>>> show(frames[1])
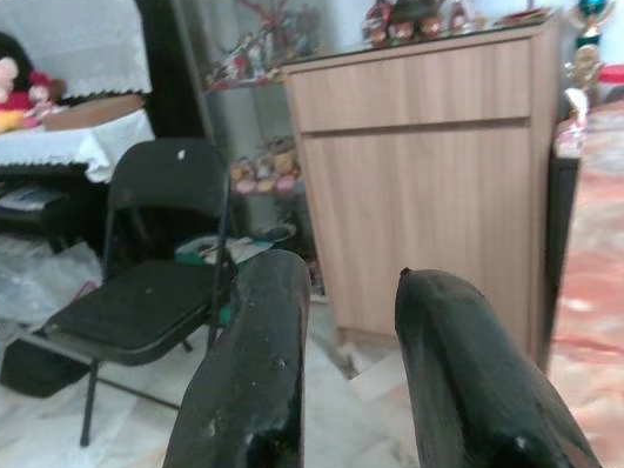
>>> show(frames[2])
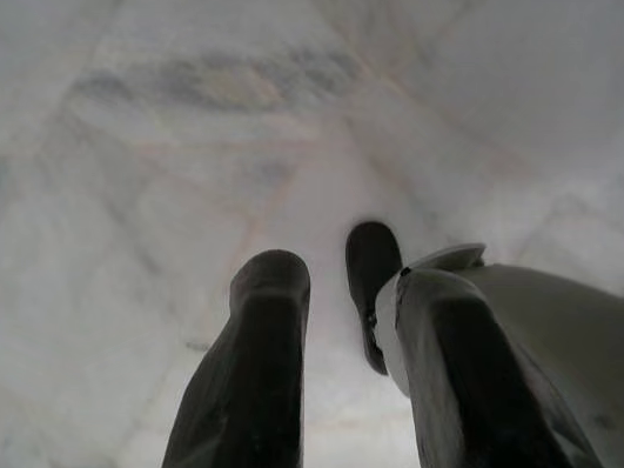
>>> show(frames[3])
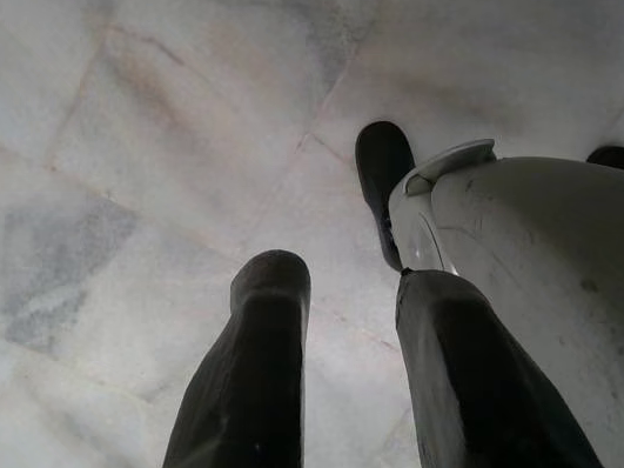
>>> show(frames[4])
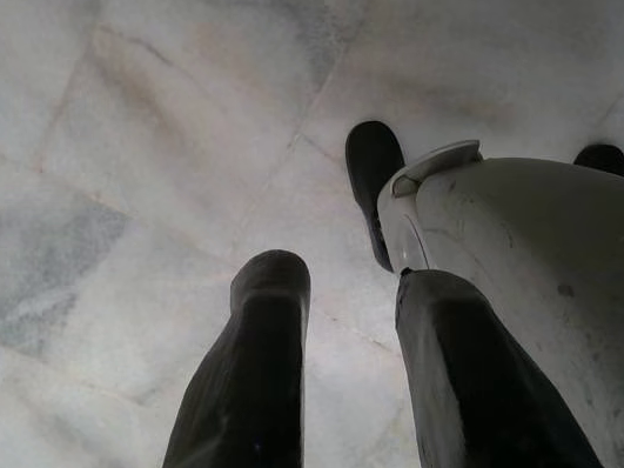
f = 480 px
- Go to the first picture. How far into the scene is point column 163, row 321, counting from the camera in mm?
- 1025 mm
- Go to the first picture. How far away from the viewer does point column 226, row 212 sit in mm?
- 1062 mm
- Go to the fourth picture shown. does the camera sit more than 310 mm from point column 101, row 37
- Yes
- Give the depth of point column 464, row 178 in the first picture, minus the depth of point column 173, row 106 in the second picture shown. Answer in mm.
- 363 mm
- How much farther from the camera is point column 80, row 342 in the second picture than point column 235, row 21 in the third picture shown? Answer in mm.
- 88 mm
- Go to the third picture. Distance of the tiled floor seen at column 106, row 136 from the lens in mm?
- 619 mm
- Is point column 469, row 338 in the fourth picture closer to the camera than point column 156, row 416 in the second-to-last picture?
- Yes
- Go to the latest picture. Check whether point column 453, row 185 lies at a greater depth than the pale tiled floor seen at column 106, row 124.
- No
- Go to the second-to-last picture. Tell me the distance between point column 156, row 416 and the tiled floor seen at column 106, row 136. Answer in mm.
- 407 mm
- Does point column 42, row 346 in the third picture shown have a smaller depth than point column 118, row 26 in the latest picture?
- No
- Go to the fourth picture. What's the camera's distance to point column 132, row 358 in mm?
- 680 mm
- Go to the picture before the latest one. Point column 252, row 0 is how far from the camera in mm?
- 575 mm
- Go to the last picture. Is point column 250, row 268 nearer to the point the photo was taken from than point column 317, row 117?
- Yes
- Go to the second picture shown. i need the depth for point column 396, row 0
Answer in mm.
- 618 mm
